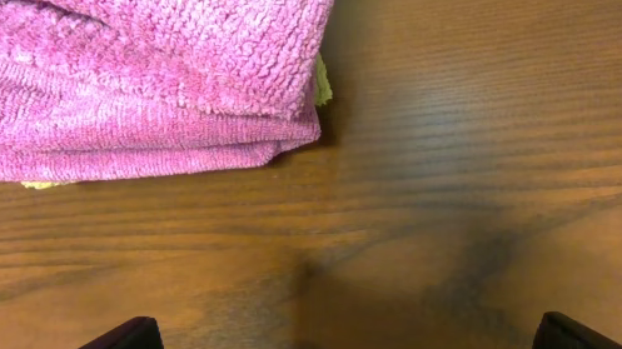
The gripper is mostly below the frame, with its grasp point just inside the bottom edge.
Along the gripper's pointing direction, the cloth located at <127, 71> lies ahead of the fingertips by 6.9 cm.
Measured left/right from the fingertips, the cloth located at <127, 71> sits 7.1 cm to the left.
